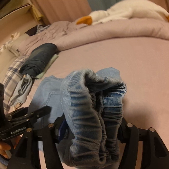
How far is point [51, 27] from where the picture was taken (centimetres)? 81.3
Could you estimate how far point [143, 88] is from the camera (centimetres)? 13.1
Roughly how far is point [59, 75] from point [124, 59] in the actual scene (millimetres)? 236
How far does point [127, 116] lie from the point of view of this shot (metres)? 0.117
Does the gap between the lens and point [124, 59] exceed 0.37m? no
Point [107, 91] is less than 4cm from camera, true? no
